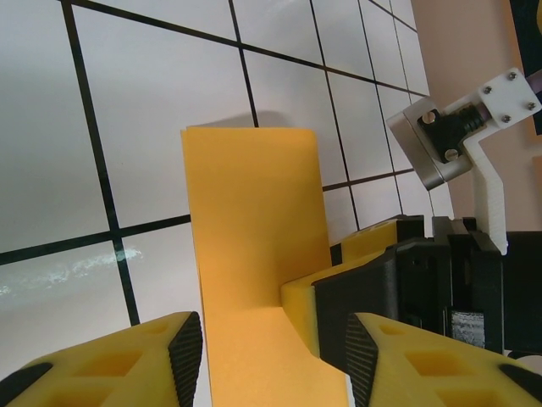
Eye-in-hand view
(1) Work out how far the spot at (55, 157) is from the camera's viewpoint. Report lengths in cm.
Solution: Estimated at 12.7 centimetres.
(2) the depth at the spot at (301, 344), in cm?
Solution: Looks like 20.0 centimetres.
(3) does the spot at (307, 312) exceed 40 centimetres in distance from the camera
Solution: no
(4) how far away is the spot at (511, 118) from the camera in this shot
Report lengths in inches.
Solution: About 5.4 inches from the camera.
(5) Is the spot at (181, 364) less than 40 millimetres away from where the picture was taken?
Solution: no
